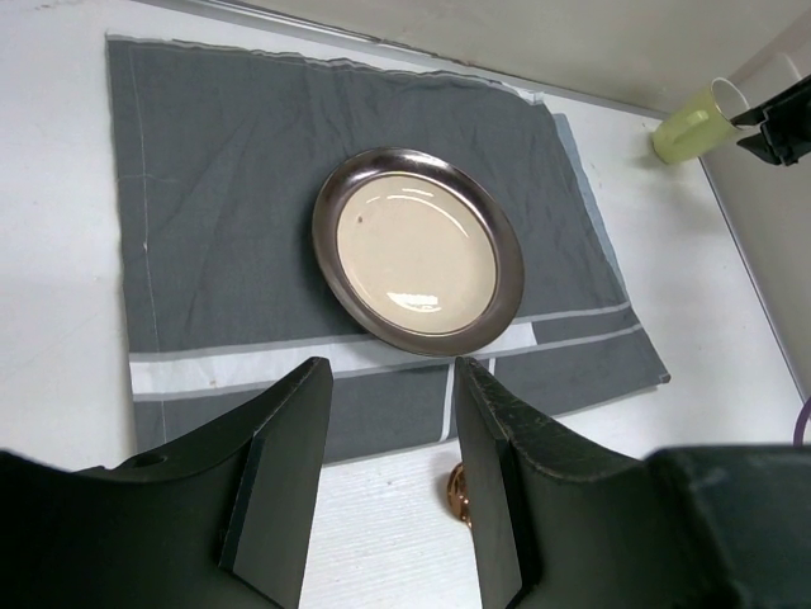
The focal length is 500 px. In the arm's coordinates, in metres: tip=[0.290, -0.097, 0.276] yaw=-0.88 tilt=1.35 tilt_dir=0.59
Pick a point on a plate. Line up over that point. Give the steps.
Plate: pixel (418, 253)
Where the gripper would land: (262, 473)
Offset right in the picture ≈ 0.125 m
Offset up in the picture ≈ 0.214 m
Picture right, in the arm's axes = (cos(yaw), sin(yaw)) = (cos(-0.88), sin(-0.88)) = (0.637, -0.771)
Picture up, in the arm's axes = (-sin(yaw), cos(yaw)) = (0.771, 0.637)
Move = offset right * picture right + offset up * picture up = 0.125 * (0.637, -0.771) + 0.214 * (0.771, 0.637) = (0.245, 0.040) m
Goal = tip + move = (0.290, -0.097) + (0.245, 0.040) = (0.535, -0.057) m
Distance to move = sqrt(0.245^2 + 0.040^2) = 0.248 m
Lined up before moving (within 0.02 m)? 0.248 >= 0.02, so no
